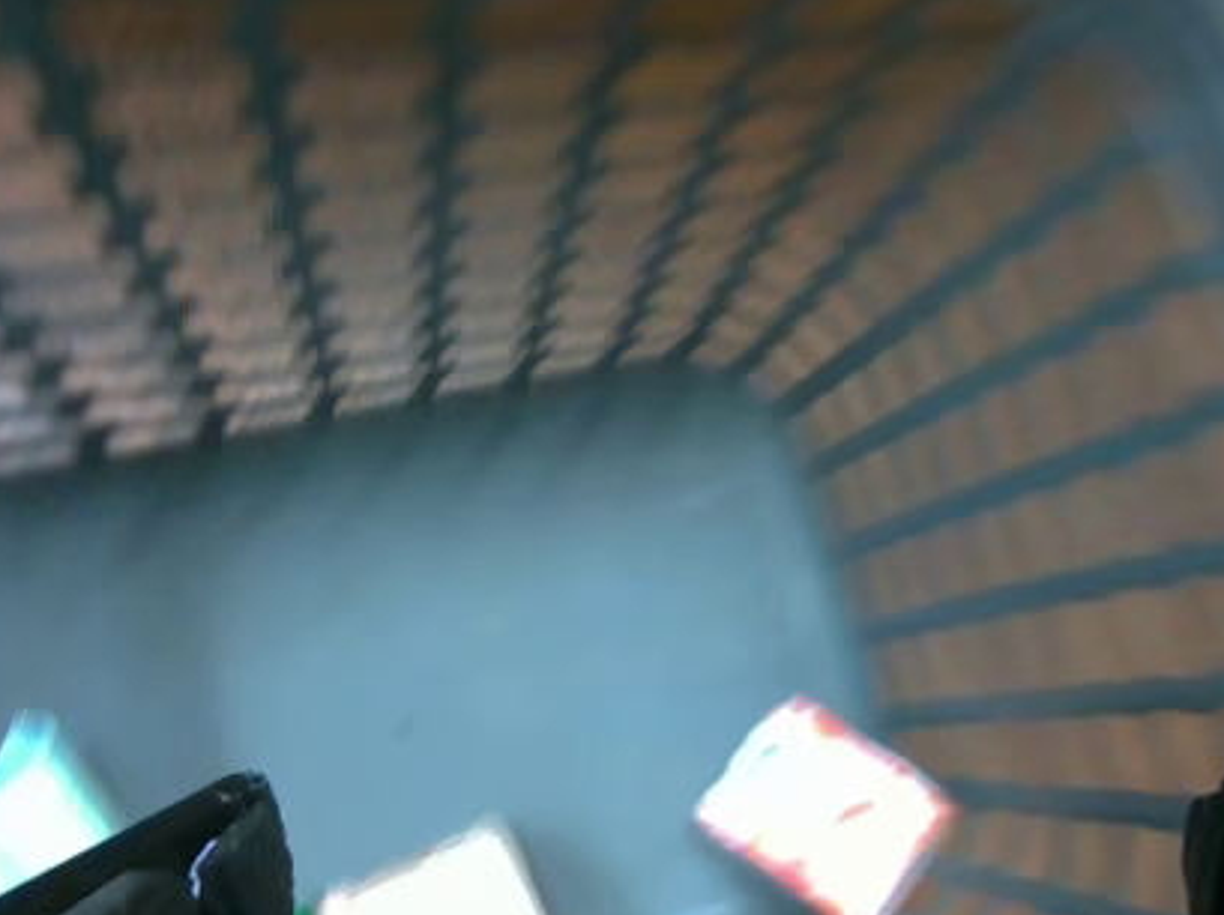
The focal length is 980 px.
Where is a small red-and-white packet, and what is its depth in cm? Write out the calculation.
Location: (818, 808)
Edges: (741, 750), (915, 876)
Apparent span = √((915 − 741)² + (876 − 750)²) = 215 px
Real span ≈ 8.3 cm
Depth = focal length × real span / apparent span = 980 × 8.3 / 215 = 37.8 cm
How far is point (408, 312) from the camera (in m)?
0.313
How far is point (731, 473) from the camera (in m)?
0.416
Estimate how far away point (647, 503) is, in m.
0.406
